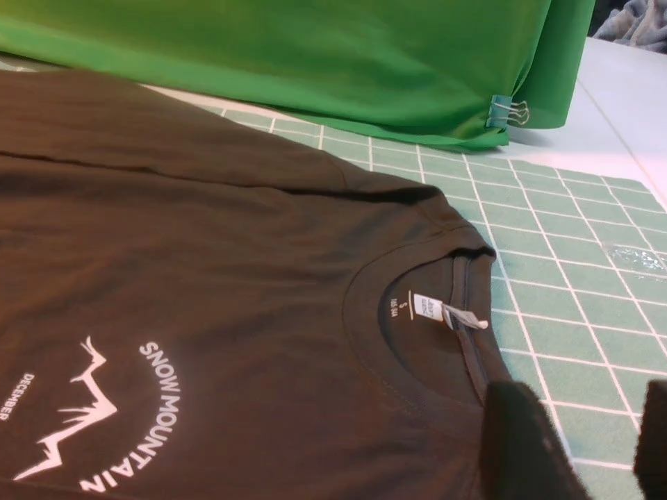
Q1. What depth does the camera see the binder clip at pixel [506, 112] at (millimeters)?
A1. 657 mm from the camera.

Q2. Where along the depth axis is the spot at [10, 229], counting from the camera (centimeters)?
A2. The depth is 40.3 cm.

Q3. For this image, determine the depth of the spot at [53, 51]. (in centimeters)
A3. I'd say 64.7 cm.

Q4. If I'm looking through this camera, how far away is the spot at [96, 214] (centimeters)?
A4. 43.5 cm or so.

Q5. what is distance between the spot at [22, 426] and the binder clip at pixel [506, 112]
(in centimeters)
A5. Around 53.8 cm.

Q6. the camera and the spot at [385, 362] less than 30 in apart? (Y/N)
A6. Y.

